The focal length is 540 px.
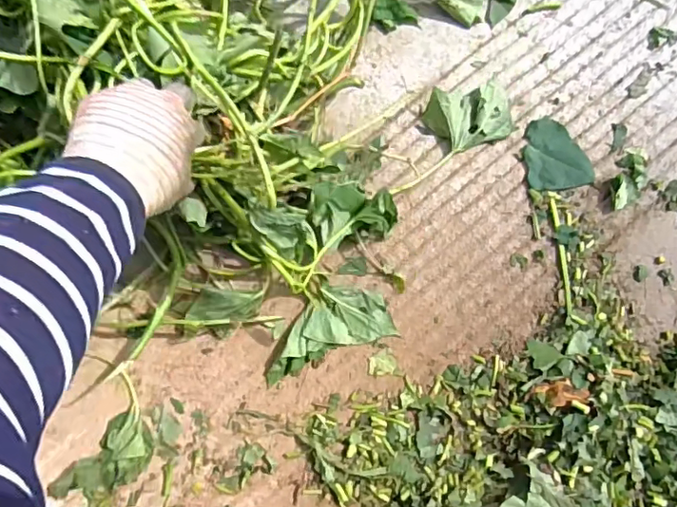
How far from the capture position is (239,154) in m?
0.510

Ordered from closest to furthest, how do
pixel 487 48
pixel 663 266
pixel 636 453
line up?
pixel 636 453, pixel 663 266, pixel 487 48

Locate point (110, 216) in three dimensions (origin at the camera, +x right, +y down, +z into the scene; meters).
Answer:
(-0.145, -0.021, 0.387)

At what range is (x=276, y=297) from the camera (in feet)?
2.109

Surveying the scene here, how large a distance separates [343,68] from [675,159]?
0.411 m

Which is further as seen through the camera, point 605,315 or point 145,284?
point 145,284

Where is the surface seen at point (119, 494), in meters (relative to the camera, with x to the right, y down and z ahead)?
(-0.236, 0.268, 0.615)

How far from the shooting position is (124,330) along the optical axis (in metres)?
0.656

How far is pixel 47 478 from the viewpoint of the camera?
2.067 ft

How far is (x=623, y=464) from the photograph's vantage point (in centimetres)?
53.9

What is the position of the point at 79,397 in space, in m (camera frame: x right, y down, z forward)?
(-0.285, 0.166, 0.649)

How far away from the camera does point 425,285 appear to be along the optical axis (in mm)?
634

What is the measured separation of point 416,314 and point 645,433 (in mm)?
290

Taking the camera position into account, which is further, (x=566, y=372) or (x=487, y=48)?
(x=487, y=48)

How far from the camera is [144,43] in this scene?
52.5 cm

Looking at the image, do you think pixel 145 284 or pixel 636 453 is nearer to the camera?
pixel 636 453

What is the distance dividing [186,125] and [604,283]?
1.558ft

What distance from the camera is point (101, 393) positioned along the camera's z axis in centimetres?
65.6

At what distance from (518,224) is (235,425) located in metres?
0.406

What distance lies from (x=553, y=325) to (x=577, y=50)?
34.2 cm

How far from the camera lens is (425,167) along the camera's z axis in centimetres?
65.6

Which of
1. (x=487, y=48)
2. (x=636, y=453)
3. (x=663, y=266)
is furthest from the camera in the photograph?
(x=487, y=48)

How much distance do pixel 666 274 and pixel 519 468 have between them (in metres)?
0.290
